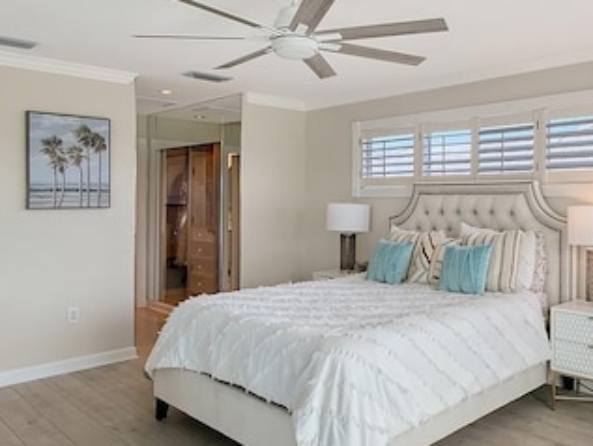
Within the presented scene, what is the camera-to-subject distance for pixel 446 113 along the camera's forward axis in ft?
15.7

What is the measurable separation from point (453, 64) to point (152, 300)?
4.96 metres

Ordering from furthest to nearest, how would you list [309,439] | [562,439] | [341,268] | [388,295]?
[341,268], [388,295], [562,439], [309,439]

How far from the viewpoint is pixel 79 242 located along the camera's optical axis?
489 centimetres

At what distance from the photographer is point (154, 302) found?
7439 mm

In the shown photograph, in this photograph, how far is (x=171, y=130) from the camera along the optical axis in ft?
23.9

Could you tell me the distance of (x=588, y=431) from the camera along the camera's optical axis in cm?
332

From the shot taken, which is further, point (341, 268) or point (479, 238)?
point (341, 268)

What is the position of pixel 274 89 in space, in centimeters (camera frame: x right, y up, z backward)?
(-20, 134, -551)

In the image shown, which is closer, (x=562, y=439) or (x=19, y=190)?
(x=562, y=439)

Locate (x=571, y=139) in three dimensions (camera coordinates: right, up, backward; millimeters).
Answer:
(2067, 623, -3913)

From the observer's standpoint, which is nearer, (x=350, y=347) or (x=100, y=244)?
(x=350, y=347)

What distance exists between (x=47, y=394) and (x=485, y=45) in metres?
4.00

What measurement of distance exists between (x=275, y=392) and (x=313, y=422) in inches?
12.7

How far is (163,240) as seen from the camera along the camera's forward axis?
740 cm

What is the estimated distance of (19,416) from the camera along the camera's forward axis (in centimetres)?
393

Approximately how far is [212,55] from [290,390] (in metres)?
2.63

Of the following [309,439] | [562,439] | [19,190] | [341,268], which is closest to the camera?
[309,439]

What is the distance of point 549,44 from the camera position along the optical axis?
11.8 feet

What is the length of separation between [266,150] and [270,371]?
3504 millimetres

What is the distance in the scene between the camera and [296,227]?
6.34 metres

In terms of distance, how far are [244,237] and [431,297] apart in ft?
8.41

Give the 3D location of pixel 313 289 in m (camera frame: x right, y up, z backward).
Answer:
(0.14, -0.47, -4.08)
